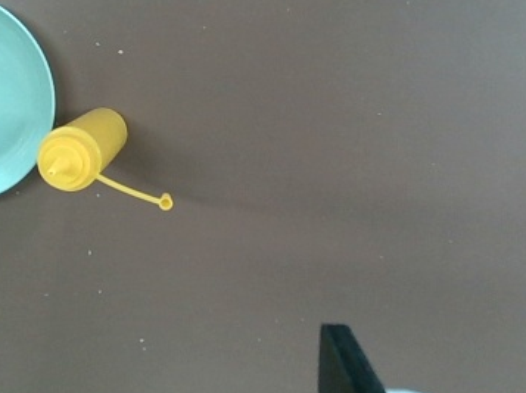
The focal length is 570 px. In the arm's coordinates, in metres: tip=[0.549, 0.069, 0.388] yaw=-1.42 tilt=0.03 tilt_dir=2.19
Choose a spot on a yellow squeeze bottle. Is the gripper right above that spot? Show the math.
Yellow squeeze bottle: pixel (78, 149)
Spot straight below the gripper: (190, 139)
Error right in the image ≈ -0.075 m
Error up in the image ≈ 0.015 m
Image right, in the arm's axes = (cos(yaw), sin(yaw)) = (cos(-1.42), sin(-1.42)) = (0.150, -0.989)
Image up, in the arm's axes = (-sin(yaw), cos(yaw)) = (0.989, 0.150)
Move = error right * image right + error up * image up = -0.075 * (0.150, -0.989) + 0.015 * (0.989, 0.150) = (0.004, 0.076) m
Goal = tip + move = (0.549, 0.069) + (0.004, 0.076) = (0.553, 0.145) m
Distance to move = sqrt(0.004^2 + 0.076^2) = 0.076 m
Lined up (within 0.02 m)? 0.076 >= 0.02, so no
